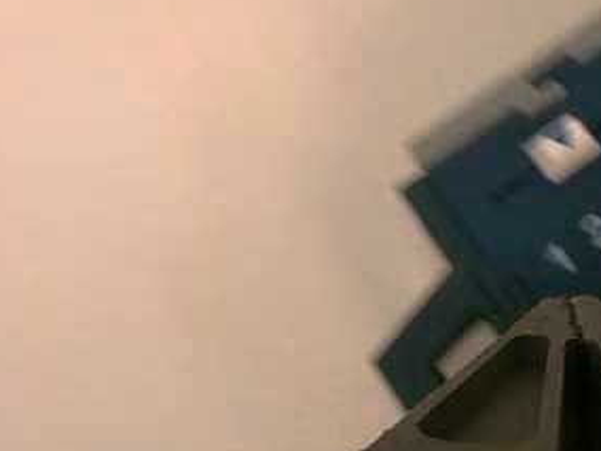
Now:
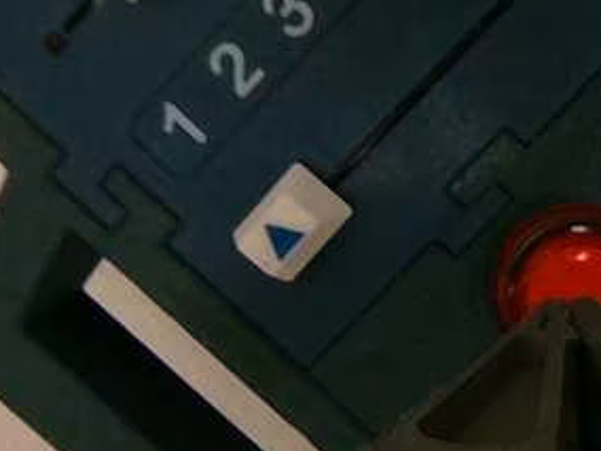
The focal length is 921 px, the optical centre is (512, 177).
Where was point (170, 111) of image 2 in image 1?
[556, 249]
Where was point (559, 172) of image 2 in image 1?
out of view
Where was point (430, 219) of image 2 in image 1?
out of view
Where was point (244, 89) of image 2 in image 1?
out of view
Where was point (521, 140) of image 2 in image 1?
out of view
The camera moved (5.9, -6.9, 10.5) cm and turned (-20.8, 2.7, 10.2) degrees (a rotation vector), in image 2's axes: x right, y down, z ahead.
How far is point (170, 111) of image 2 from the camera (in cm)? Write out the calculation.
In image 1: (556, 249)
Lens distortion: small
Without the rotation = (556, 249) rotated by (20.8, -2.7, -10.2) degrees = (495, -96)
Parallax in x = 495 - 170 = 325 px
Pixels from centre = 495 - 512 = -17 px
Depth = (focal length × move right - pixels from centre × move ahead) / parallax = (921 × 5.9 - (-17) × 10.5) / 325 = (5433.9 - (-178.5)) / 325 = 5612.4 / 325 = 17.3 cm
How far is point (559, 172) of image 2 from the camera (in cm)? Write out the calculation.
In image 1: out of view, so can't triangulate
Depth by eye ≈ 17.6 cm
